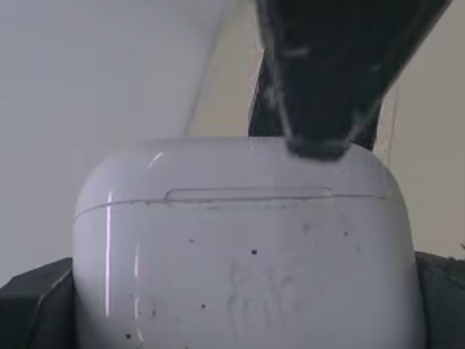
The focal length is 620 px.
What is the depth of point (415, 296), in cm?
8.9
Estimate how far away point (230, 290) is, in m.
0.085
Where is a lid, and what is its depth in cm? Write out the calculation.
Position in the image: (178, 168)
Edge pixels: (86, 179), (380, 164)
Size in pixels = √((380 − 86)² + (179 − 164)²) = 294 px
Actual size ≈ 4.4 cm
Depth = focal length × actual size / size in pixels = 620 × 4.4 / 294 = 9.3 cm
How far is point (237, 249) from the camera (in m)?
0.087
